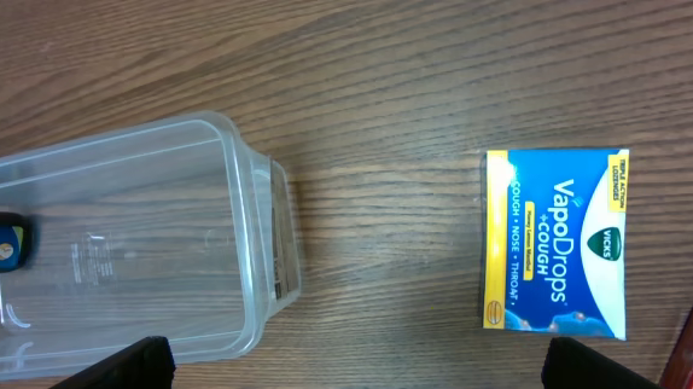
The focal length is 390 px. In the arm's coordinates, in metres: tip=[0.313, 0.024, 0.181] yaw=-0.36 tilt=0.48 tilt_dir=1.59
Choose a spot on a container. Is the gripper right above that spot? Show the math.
Container: pixel (153, 201)
Going straight down, the gripper lands at: (405, 268)
Offset right in the picture ~ -0.211 m
Offset up in the picture ~ 0.051 m
Picture right, in the arm's axes = (cos(yaw), sin(yaw)) = (cos(-0.36), sin(-0.36)) = (0.936, -0.352)
Picture up, in the arm's axes = (-sin(yaw), cos(yaw)) = (0.352, 0.936)
Move = offset right * picture right + offset up * picture up = -0.211 * (0.936, -0.352) + 0.051 * (0.352, 0.936) = (-0.180, 0.122) m
Target = tip + move = (0.313, 0.024) + (-0.180, 0.122) = (0.133, 0.146) m
Distance to move = sqrt((-0.180)**2 + 0.122**2) = 0.217 m
Lined up (within 0.02 m)? 0.217 >= 0.02, so no
